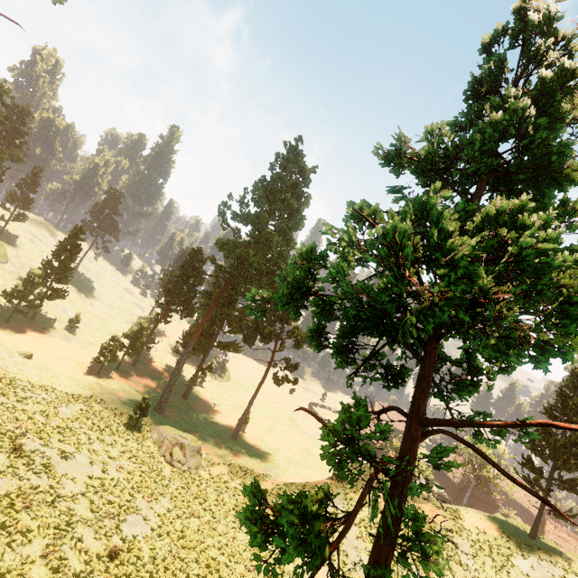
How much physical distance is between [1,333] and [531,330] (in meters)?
53.8

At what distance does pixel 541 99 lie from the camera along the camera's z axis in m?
7.45

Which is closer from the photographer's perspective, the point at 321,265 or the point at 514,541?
the point at 321,265

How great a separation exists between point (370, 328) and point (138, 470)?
79.3ft

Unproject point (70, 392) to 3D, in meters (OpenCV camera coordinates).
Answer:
(-24.15, 11.45, 32.00)

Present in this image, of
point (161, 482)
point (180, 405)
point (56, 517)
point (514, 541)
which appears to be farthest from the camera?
point (180, 405)

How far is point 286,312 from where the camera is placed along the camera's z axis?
145 ft

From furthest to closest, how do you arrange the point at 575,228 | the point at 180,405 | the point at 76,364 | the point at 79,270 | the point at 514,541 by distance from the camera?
the point at 79,270, the point at 180,405, the point at 76,364, the point at 514,541, the point at 575,228

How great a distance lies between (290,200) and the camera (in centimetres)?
3853

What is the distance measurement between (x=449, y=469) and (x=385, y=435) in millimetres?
1688

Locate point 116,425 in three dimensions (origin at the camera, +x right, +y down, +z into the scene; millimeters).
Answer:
(-17106, 13604, 28734)

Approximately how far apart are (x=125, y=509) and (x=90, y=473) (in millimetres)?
3652

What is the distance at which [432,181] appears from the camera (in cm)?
966

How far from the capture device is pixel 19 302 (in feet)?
134

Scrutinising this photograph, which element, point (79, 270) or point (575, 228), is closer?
point (575, 228)

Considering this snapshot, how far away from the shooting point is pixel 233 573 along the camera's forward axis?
1725 cm

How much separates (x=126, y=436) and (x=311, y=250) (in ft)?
97.6

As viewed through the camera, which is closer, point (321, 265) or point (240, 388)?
point (321, 265)

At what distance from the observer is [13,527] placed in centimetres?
1136

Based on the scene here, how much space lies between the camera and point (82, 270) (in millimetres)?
79250

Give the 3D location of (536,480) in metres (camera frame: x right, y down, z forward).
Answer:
(22.33, 17.21, 26.03)

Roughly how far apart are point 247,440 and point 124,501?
30.4m

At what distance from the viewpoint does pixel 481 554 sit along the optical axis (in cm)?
2439
